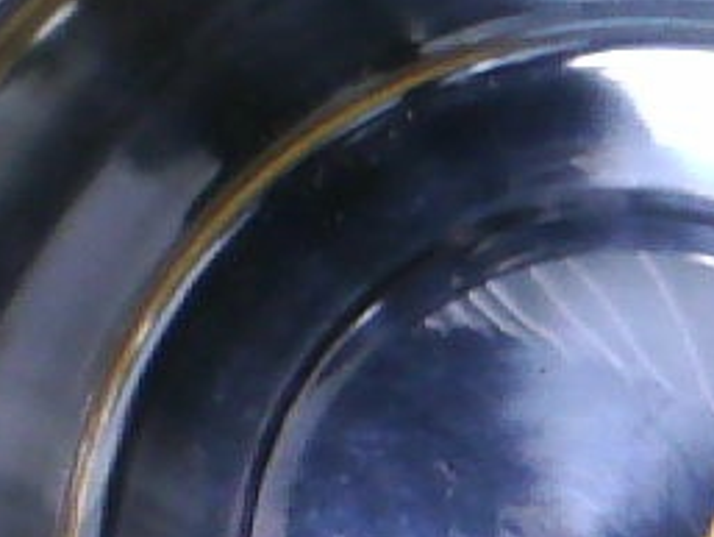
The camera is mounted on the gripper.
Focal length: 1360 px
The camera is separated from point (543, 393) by 235 millimeters.
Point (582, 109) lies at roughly 233 millimeters from the camera.
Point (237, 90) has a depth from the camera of 232 millimeters.
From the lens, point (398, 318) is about 248 millimeters away.
